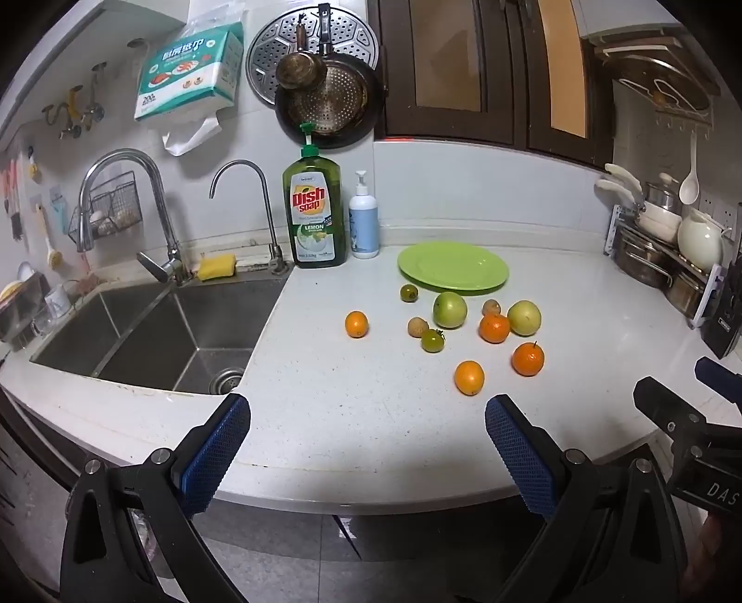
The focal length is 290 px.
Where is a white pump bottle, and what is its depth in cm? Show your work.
Position in the image: (364, 222)
Edges: (349, 215), (378, 214)
Apparent size = √((378 − 349)² + (215 − 214)²) = 29 px
True size ≈ 5.9 cm
Depth = focal length × true size / apparent size = 290 × 5.9 / 29 = 59.0 cm
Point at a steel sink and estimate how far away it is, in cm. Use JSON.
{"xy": [153, 334], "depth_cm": 51.7}
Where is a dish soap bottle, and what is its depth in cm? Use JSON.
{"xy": [315, 211], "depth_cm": 50.6}
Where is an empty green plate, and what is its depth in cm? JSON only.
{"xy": [453, 268], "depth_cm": 54.4}
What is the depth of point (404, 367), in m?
0.334
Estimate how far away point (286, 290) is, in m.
0.508
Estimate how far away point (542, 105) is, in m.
0.499
